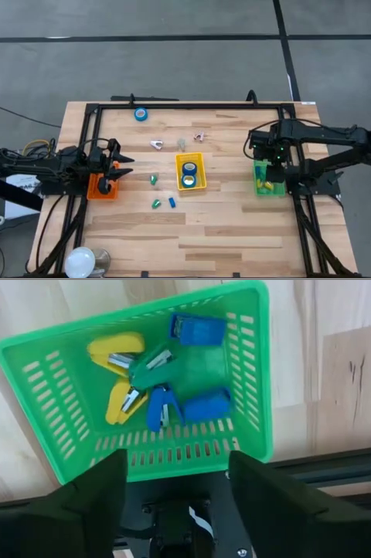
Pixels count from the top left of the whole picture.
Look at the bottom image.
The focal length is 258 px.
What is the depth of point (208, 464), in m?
0.17
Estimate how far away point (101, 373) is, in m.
0.20
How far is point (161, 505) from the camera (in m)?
0.22
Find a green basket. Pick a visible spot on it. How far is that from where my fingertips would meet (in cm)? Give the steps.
Where the fingertips would meet: pixel (179, 460), depth: about 10.9 cm
Green basket: pixel (249, 375), depth: about 16.1 cm
Ahead = object depth - fingertip depth = 16.1 - 10.9 = 5.2 cm
Right of the fingertips: about 4.9 cm
Down from the fingertips: about -4.4 cm
Total distance = sqrt(ahead^2 + right^2 + down^2) = sqrt(5.2^2 + 4.9^2 + (-4.4)^2) = 8.4 cm
